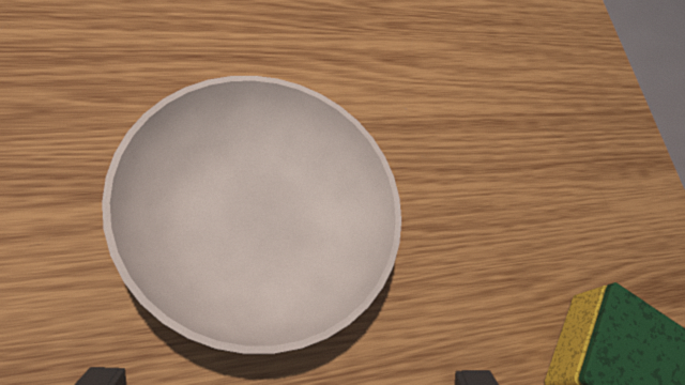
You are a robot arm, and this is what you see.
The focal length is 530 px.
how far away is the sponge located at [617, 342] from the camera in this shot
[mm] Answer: 261mm
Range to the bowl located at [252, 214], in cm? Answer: 26.6cm
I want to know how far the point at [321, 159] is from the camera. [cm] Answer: 28.2cm
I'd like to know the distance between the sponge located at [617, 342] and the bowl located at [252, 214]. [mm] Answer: 191mm
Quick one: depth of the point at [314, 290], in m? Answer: 0.255m
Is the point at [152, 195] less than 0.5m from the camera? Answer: Yes
